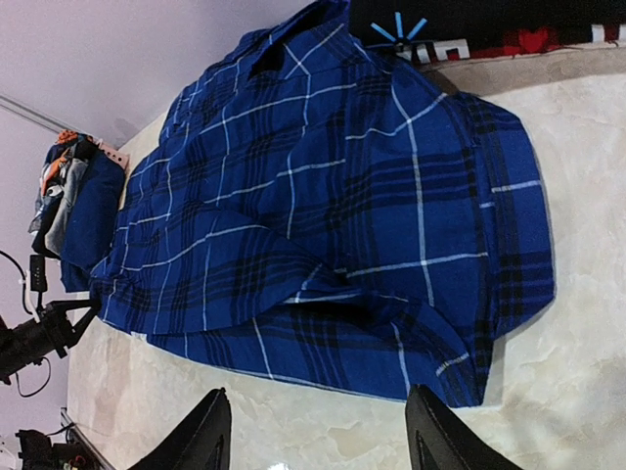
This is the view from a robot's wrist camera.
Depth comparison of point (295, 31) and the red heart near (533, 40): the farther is point (295, 31).
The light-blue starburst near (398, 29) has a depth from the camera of 19.8 centimetres.
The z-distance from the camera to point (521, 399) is 16.3 centimetres.
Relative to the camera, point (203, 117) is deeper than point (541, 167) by 27.9 centimetres.
